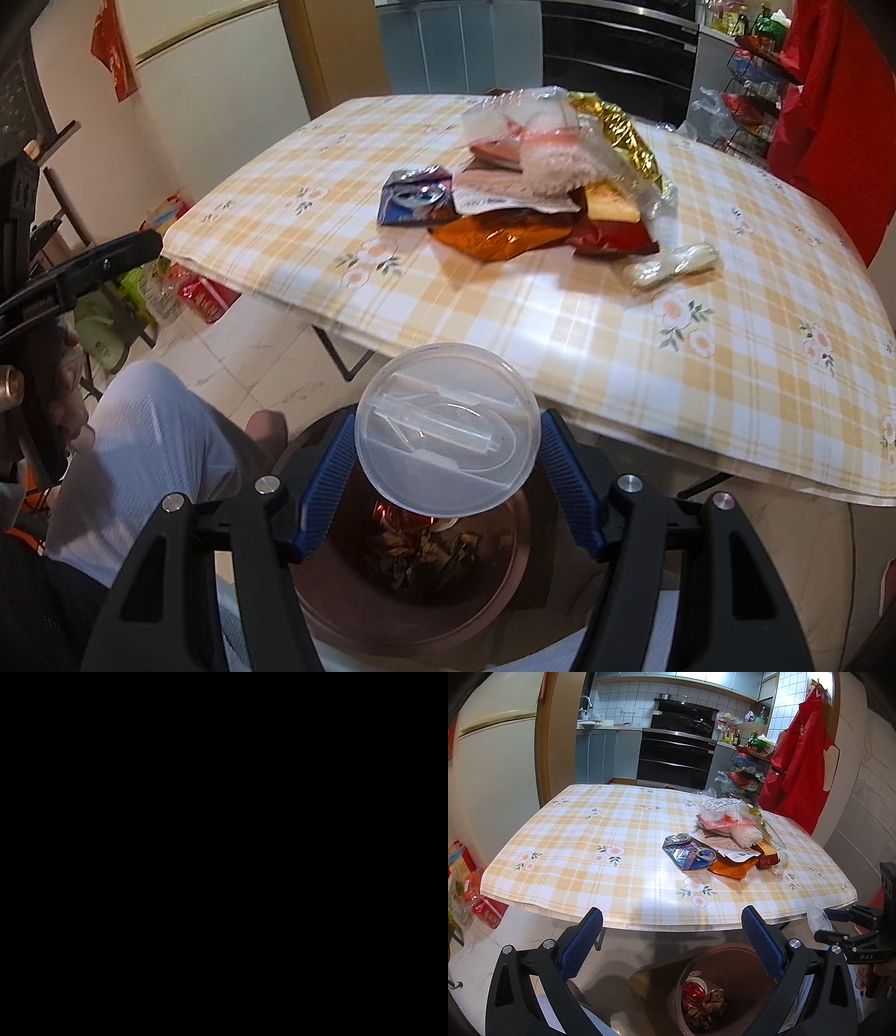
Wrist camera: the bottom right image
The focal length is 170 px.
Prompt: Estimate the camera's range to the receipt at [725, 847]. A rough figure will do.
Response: 370mm, roughly.

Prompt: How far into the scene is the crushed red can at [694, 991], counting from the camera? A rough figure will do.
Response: Estimated at 408mm.

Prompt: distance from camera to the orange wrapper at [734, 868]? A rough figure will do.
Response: The camera is 345mm from the orange wrapper at [734, 868].

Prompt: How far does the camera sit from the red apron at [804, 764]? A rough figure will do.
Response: It's roughly 589mm from the lens.

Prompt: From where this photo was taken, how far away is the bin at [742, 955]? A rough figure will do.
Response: The bin at [742, 955] sits about 343mm away.

